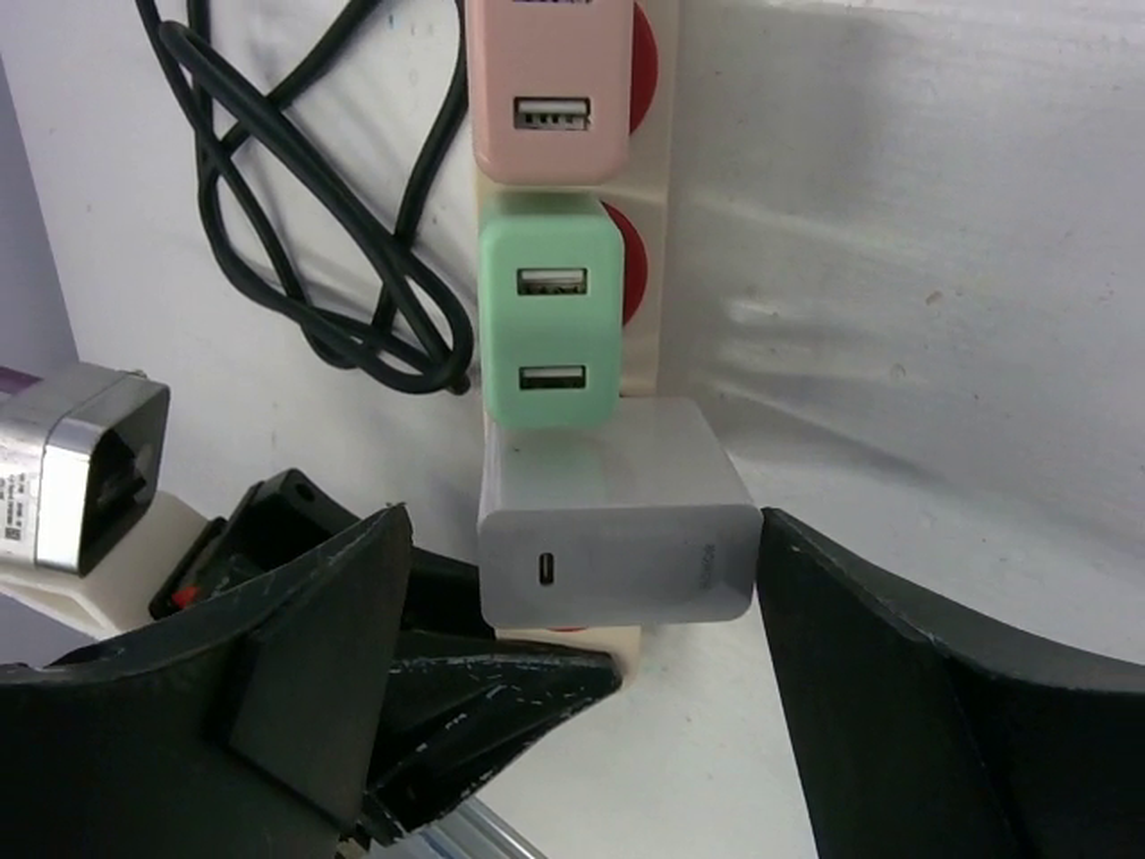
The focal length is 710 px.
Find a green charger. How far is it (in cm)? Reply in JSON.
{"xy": [551, 314], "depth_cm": 12.9}
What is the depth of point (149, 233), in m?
0.38
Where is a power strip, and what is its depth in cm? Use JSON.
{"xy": [648, 201], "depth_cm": 15.9}
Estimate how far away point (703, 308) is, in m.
0.19
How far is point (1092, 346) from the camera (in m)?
0.14
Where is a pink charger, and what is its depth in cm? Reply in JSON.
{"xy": [546, 90], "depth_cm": 11.4}
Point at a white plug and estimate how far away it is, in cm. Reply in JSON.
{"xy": [618, 510], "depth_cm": 12.8}
